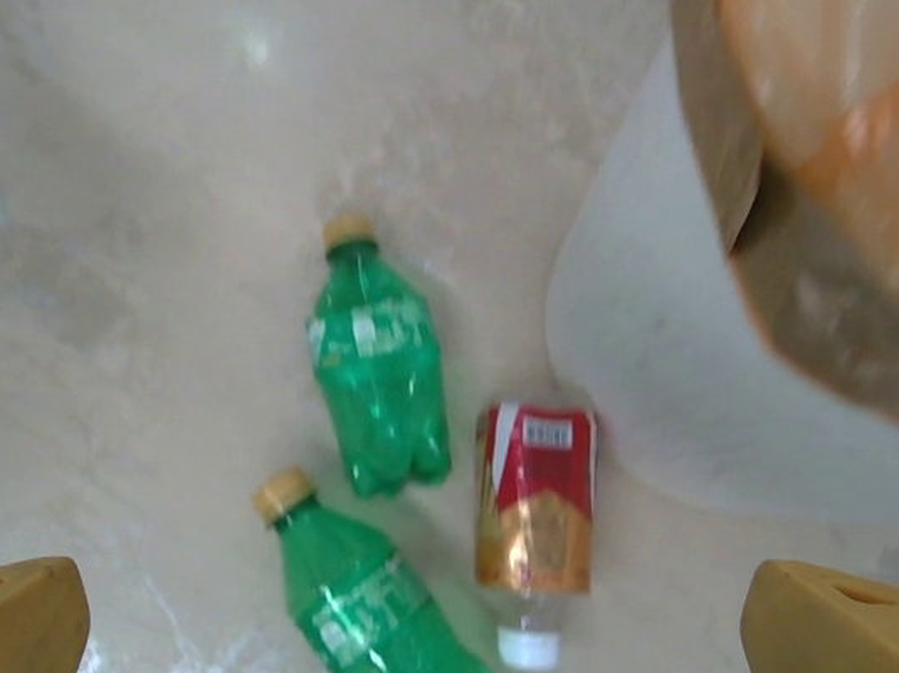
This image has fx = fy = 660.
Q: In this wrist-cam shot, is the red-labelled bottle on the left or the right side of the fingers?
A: right
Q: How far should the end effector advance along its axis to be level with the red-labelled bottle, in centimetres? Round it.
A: 18
